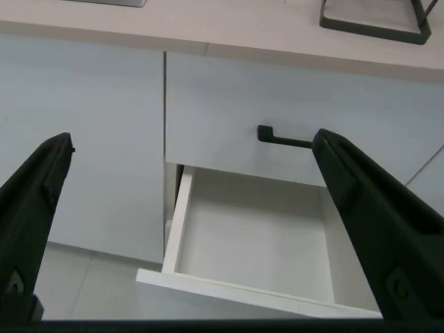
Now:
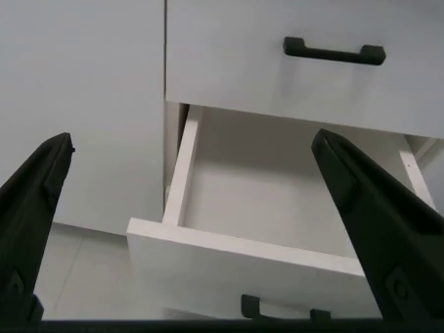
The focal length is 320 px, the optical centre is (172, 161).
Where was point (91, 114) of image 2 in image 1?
[103, 169]
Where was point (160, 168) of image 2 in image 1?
[161, 210]
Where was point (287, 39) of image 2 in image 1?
[259, 127]
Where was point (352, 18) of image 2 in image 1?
[308, 116]
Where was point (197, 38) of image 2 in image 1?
[189, 123]
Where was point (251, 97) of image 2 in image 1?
[234, 163]
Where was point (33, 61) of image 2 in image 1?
[57, 131]
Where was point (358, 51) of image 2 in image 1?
[315, 136]
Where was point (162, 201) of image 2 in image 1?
[162, 235]
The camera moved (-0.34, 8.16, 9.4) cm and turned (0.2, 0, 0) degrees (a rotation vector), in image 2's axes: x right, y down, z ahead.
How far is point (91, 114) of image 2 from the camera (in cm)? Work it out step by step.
Match in image 1: (103, 169)
Lens distortion: small
Without the rotation = (103, 169) rotated by (-0.2, 0, 0) degrees = (103, 170)
Parallax in y = 170 − 114 = 56 px
Pixels from centre = 170 − 161 = 9 px
Depth = (focal length × move down − pixels from centre × move ahead) / parallax = (320 × 8.16 − 9 × 9.4) / 56 = (2611.2 − 84.6) / 56 = 2526.6 / 56 = 45.1 cm
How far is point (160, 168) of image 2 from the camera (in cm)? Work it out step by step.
Match in image 1: (161, 210)
Lens distortion: small
Without the rotation = (161, 210) rotated by (-0.2, 0, 0) degrees = (161, 211)
Parallax in y = 211 − 168 = 43 px
Pixels from centre = 211 − 161 = 50 px
Depth = (focal length × move down − pixels from centre × move ahead) / parallax = (320 × 8.16 − 50 × 9.4) / 43 = (2611.2 − 470) / 43 = 2141.2 / 43 = 49.8 cm
